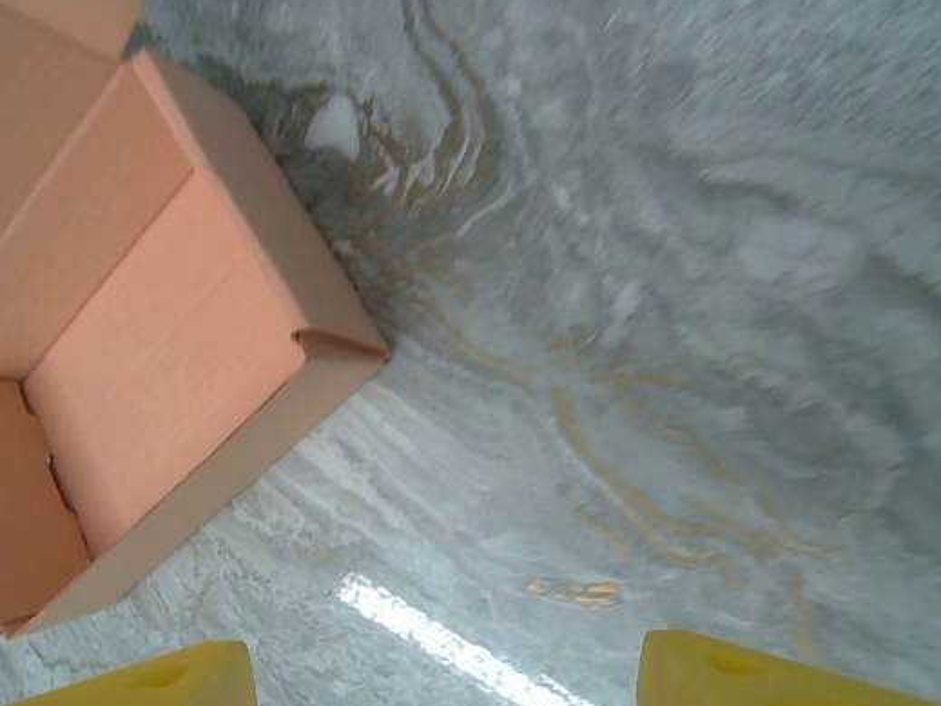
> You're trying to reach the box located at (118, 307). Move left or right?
Left.
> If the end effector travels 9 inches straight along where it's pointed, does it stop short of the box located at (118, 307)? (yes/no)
No.
